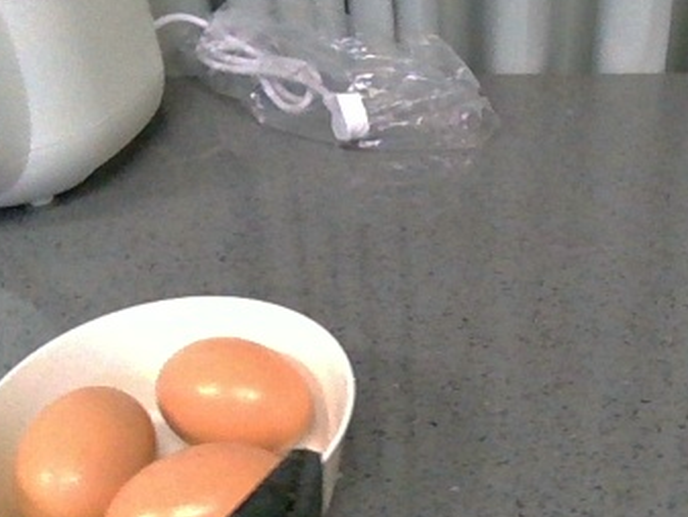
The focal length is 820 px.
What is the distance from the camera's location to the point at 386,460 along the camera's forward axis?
0.29m

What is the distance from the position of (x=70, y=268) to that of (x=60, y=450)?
0.639 feet

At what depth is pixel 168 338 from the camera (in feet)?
1.00

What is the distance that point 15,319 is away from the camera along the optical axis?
39.7 cm

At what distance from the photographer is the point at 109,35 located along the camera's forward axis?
0.48 meters

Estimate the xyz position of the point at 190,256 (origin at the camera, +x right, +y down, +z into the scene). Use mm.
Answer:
(-79, -1, 436)

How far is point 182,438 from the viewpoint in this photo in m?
0.28

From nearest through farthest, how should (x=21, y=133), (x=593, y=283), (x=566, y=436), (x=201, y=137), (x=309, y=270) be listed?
(x=566, y=436) → (x=593, y=283) → (x=309, y=270) → (x=21, y=133) → (x=201, y=137)

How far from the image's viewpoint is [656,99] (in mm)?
593

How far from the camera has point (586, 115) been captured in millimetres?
574

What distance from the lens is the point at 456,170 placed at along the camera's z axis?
0.51 m

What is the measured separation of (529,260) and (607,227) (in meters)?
0.06

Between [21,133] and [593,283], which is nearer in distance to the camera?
[593,283]

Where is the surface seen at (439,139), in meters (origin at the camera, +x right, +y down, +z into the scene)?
(0.064, -0.078, 0.535)

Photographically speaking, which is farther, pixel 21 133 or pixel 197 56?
pixel 197 56

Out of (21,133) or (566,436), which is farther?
(21,133)

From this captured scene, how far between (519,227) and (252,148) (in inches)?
8.03

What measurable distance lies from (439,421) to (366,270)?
0.12m

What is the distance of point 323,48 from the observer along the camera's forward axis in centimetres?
55.1

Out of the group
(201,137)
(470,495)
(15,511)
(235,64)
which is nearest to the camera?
(15,511)

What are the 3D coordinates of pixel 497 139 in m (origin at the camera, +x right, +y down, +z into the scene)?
(0.104, -0.080, 0.544)

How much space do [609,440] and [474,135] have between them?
0.940ft

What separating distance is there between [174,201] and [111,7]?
0.12 m
